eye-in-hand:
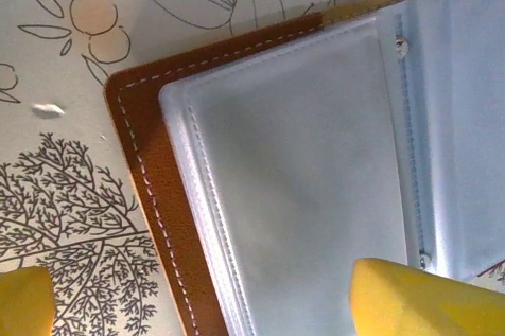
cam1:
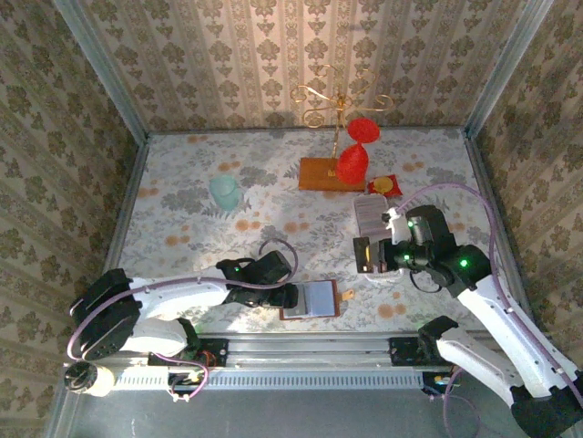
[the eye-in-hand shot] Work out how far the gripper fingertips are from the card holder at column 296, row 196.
The gap between the jaw tips and the card holder at column 296, row 196 is about 1.3 inches.
